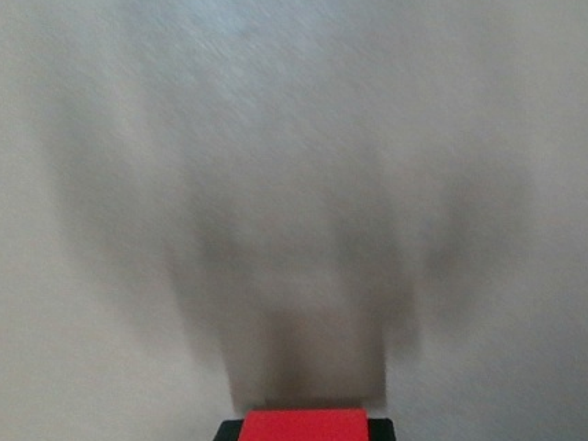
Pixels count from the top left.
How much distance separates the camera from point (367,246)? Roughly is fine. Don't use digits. Sixteen centimetres.
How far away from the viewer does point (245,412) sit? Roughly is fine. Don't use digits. Seventeen centimetres.
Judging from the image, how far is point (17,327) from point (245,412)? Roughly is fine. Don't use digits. Eight centimetres.
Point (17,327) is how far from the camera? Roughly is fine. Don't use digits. Seventeen centimetres.
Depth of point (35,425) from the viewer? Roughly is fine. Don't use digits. Eighteen centimetres.
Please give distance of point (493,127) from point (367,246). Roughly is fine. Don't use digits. Five centimetres.
